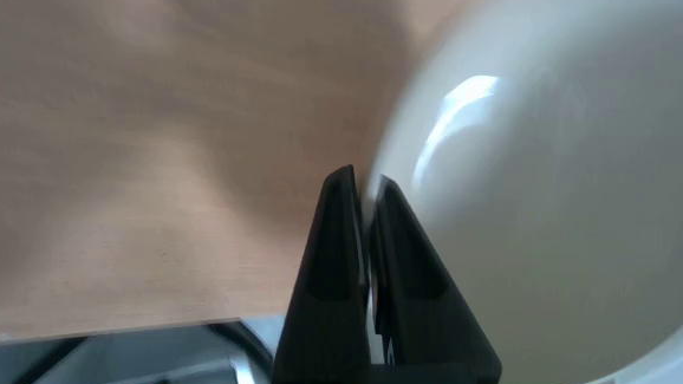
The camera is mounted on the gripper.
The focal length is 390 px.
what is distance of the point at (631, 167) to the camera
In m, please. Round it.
Approximately 0.15 m.
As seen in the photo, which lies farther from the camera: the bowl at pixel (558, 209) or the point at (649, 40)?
Farther: the bowl at pixel (558, 209)
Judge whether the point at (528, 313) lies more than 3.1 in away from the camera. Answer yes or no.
yes
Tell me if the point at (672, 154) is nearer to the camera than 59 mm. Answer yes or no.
no
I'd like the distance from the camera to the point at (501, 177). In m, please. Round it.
Somewhere near 0.15 m.
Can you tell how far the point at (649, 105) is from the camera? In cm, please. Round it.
It's about 14 cm away.
